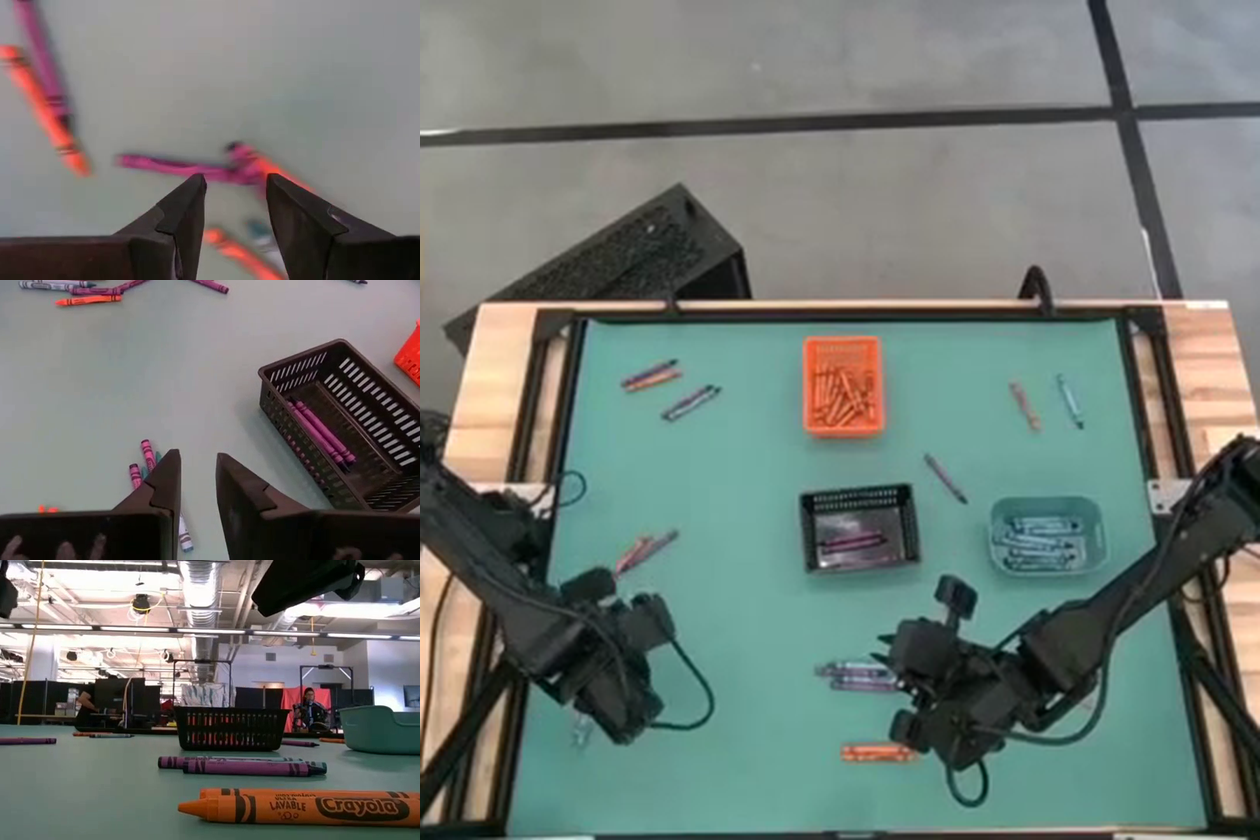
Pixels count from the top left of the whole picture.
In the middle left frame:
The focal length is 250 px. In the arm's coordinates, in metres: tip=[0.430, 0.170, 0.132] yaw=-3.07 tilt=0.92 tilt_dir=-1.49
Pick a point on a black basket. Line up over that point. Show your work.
Black basket: at (290, 372)
Where the gripper would land: (191, 518)
Offset right in the image ~ 0.104 m
Offset up in the image ~ 0.134 m
Image right, in the arm's axes = (cos(yaw), sin(yaw)) = (cos(-3.07), sin(-3.07)) = (-0.997, -0.072)
Image up, in the arm's axes = (-sin(yaw), cos(yaw)) = (0.072, -0.997)
Move = offset right * image right + offset up * image up = 0.104 * (-0.997, -0.072) + 0.134 * (0.072, -0.997) = (-0.094, -0.141) m
Goal = tip + move = (0.430, 0.170) + (-0.094, -0.141) = (0.336, 0.029) m
Length of the move = sqrt((-0.094)**2 + (-0.141)**2) = 0.169 m
Lined up before the move (within 0.02 m)? 0.169 >= 0.02, so no
